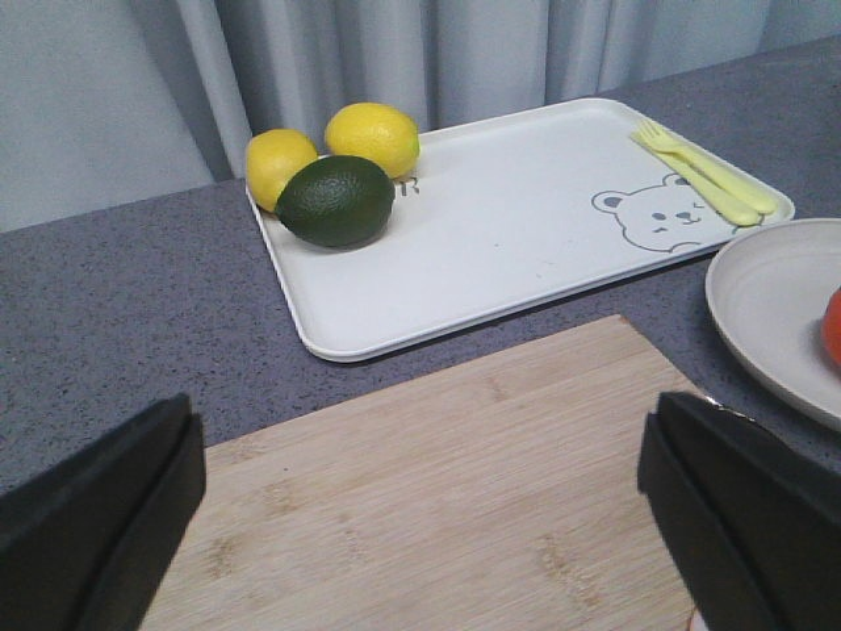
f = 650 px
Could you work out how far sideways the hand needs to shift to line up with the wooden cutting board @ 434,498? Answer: Around 0.008 m right.
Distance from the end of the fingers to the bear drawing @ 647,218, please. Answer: My estimate: 0.426 m.
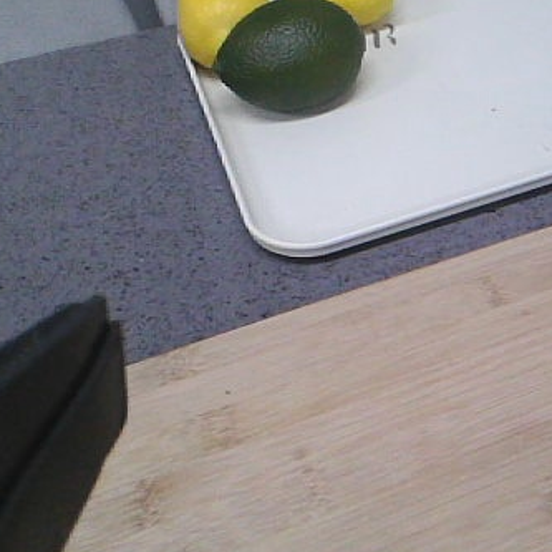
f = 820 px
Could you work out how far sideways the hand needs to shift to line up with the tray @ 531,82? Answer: Around 0.086 m right.
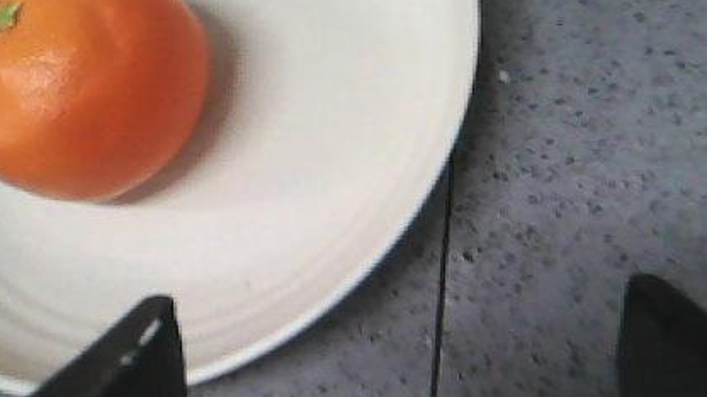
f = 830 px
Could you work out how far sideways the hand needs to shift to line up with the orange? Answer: Around 0.083 m left.
